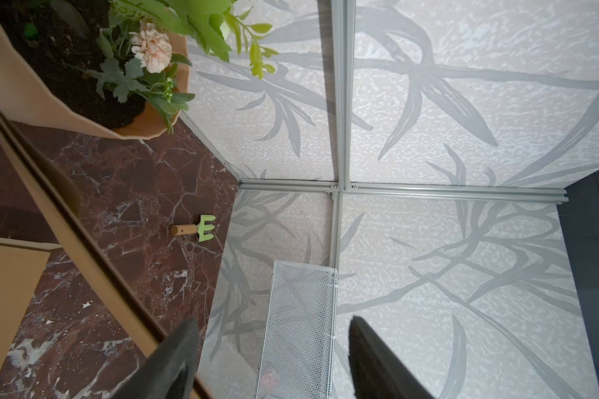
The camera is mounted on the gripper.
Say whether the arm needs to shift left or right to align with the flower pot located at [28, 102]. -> left
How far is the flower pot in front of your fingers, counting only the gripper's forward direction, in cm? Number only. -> 14.5
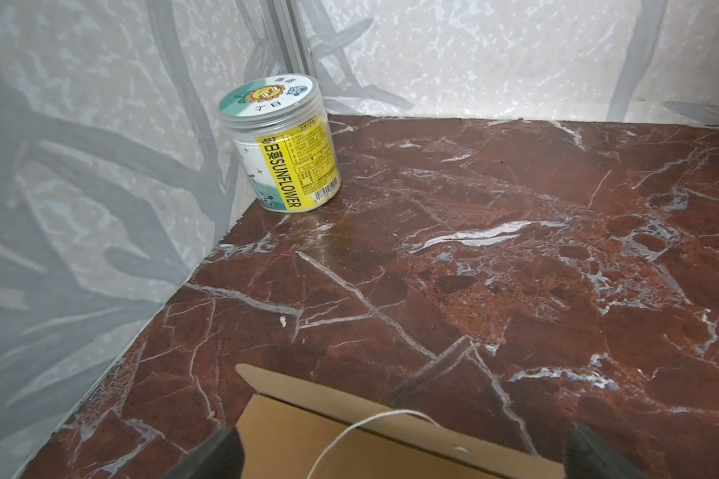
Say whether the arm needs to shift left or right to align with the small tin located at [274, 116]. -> left
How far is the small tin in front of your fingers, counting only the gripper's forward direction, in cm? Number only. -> 19.6
